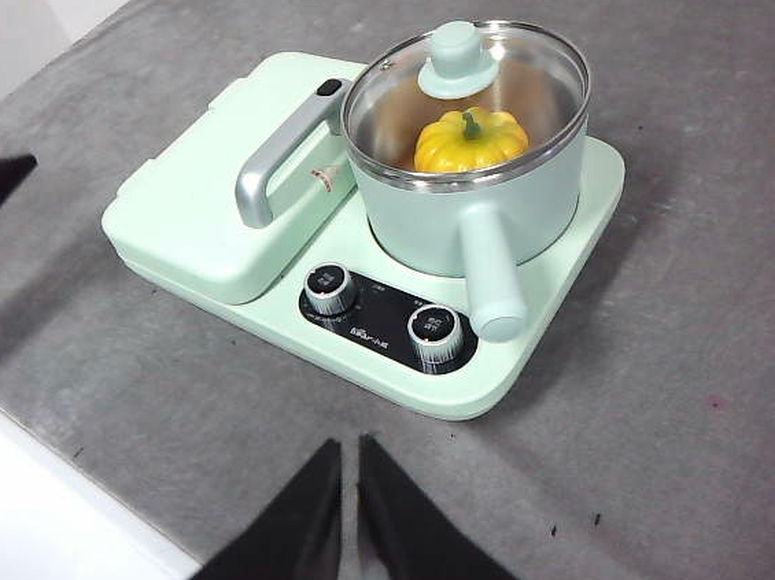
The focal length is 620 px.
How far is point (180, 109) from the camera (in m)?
0.74
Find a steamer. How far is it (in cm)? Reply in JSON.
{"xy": [473, 210], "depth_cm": 36.8}
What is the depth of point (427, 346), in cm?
37.8
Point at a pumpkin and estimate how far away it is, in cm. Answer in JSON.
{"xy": [472, 140], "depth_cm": 42.8}
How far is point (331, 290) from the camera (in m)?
0.42
